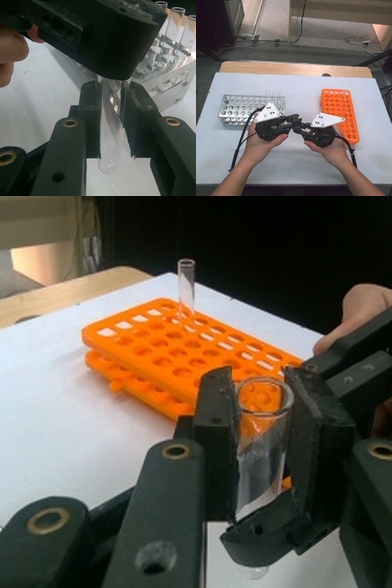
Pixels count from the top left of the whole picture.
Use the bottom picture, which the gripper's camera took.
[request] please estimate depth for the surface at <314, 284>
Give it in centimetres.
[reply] ~105.7 centimetres
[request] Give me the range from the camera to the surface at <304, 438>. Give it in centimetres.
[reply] ~8.2 centimetres
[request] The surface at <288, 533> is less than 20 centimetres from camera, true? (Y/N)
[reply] Y
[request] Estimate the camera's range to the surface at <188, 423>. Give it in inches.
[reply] ~3.6 inches
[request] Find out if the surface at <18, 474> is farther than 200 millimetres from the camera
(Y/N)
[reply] Y
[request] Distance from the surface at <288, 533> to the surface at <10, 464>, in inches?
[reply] ~9.0 inches
